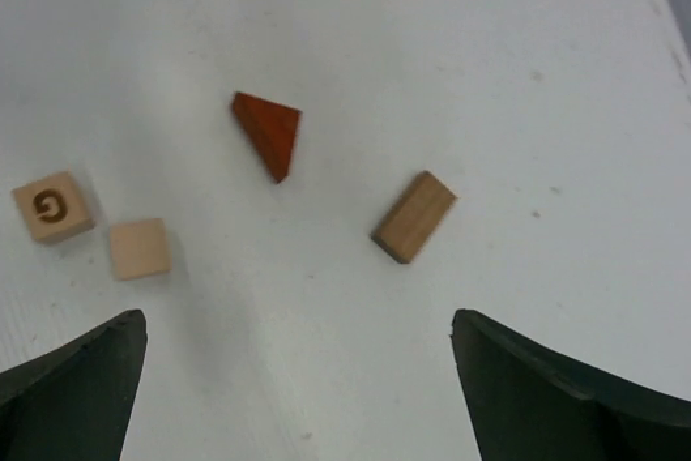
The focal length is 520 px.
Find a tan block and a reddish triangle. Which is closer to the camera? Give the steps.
Tan block: pixel (52, 205), depth ≈ 26.4 cm
Reddish triangle: pixel (269, 124), depth ≈ 30.2 cm
Compare the depths: 26.4 < 30.2
Closer: tan block
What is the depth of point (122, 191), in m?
0.30
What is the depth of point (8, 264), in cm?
28.3
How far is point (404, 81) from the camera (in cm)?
36.1
